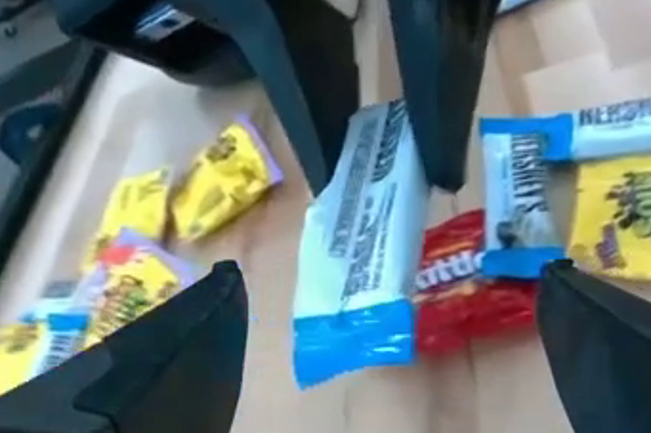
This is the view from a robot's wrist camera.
Judged by distance to the camera, the red packet near (472, 306) versus the yellow Sour Patch packet near (233, 172) is closer.
Best lateral move for the gripper to clear the red packet near (472, 306): left.
Sideways direction for the yellow Sour Patch packet near (233, 172) to reach alignment with the gripper, in image terms: right.
Gripper direction (vertical, image) to get closer to the red packet near (472, 306): down.
Considering only the image's vertical axis, the way the yellow Sour Patch packet near (233, 172) lies from the red packet near (472, 306) is up.
